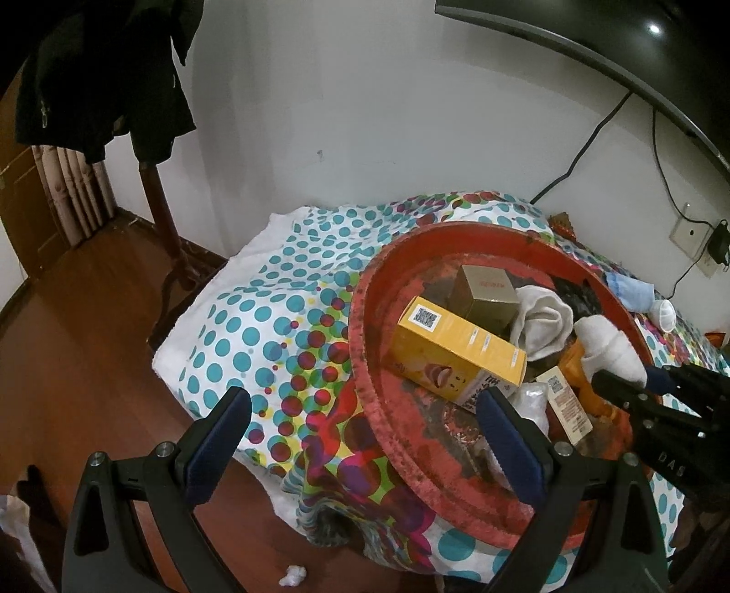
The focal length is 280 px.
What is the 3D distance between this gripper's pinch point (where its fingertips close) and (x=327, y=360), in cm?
22.1

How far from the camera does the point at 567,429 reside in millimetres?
144

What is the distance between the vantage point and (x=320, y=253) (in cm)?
52.3

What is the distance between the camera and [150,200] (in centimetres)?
60.4

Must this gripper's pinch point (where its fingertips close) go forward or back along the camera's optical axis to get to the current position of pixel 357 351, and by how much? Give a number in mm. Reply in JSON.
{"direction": "forward", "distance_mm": 39}

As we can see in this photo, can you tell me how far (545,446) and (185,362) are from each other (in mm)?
408

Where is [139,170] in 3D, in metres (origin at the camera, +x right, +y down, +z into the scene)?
(-0.627, -0.390, 0.528)

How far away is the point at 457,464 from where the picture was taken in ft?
0.52

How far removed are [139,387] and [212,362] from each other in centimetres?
77.9

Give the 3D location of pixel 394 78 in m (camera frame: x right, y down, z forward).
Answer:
(0.055, -0.409, 0.371)

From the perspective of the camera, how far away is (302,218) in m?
0.59

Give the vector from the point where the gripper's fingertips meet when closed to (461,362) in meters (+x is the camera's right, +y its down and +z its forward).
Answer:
(0.058, -0.003, 0.027)

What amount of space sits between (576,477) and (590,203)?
1.659 ft

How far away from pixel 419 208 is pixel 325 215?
227 millimetres

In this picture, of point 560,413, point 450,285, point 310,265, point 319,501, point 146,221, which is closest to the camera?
point 560,413

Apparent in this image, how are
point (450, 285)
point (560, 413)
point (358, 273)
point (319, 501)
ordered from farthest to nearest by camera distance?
point (358, 273)
point (450, 285)
point (319, 501)
point (560, 413)

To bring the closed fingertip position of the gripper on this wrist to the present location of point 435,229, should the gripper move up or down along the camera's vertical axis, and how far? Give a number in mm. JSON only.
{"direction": "up", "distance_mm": 118}

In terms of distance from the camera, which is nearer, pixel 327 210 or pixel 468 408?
pixel 468 408

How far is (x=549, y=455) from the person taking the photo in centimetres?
6.0

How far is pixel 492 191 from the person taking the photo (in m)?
0.40

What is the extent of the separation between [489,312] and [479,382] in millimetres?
71

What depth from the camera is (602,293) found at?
24.9 centimetres

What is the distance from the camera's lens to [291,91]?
0.46 meters

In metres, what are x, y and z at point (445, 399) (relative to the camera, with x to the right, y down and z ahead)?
(0.059, 0.065, 0.190)

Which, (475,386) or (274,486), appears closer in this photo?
(475,386)

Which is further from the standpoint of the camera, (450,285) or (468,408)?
(450,285)

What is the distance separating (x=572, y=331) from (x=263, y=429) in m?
0.37
